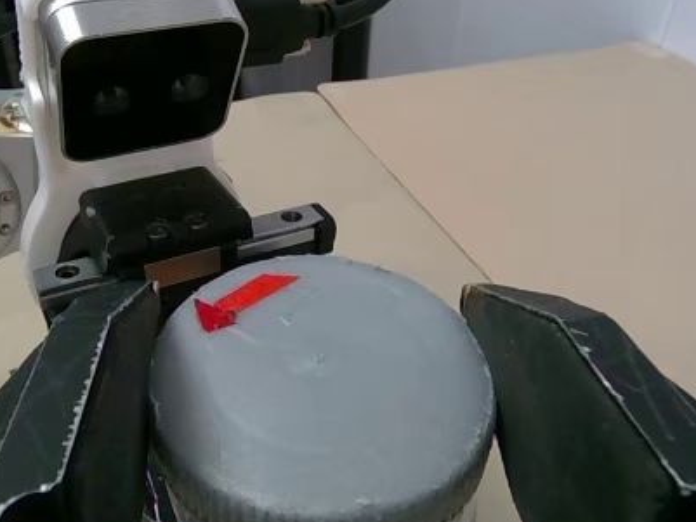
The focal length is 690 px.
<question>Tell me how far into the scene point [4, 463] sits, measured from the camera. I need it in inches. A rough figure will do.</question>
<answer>2 in</answer>
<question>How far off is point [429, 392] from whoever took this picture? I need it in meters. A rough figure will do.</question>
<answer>0.09 m</answer>
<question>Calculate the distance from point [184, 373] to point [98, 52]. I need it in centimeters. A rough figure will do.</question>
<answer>7 cm</answer>
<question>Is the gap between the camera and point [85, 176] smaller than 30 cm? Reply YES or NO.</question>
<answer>YES</answer>
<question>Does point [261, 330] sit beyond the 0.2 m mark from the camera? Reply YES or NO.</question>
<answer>NO</answer>
